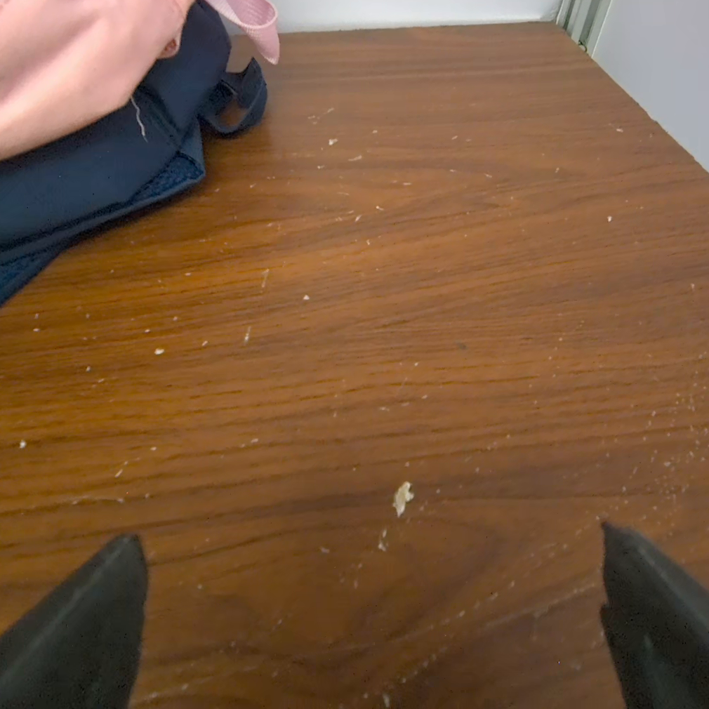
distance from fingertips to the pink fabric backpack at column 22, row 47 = 0.204 m.
